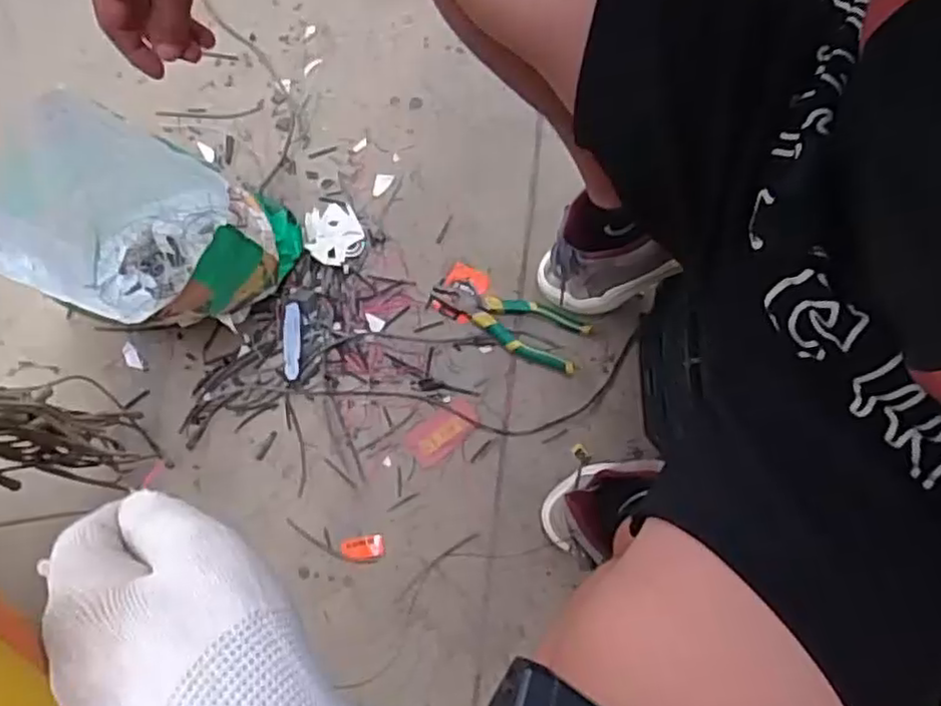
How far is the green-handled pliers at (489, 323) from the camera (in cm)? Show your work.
Edges: (440, 312), (573, 363)
Real size parallel to the image plane ≈ 17.4 cm
Size in the image = √((573 - 440)² + (363 - 312)²) = 142 px
Focal length ≈ 710 px
Distance from the camera = focal length · real size / size in the image = 710 · 17.4 / 142 = 87.0 cm
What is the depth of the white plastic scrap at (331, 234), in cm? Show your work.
Edges: (334, 202), (334, 266)
Real size parallel to the image plane ≈ 8.2 cm
Size in the image = 266 - 202 = 64 px
Distance from the camera = focal length · real size / size in the image = 710 · 8.2 / 64 = 91.0 cm
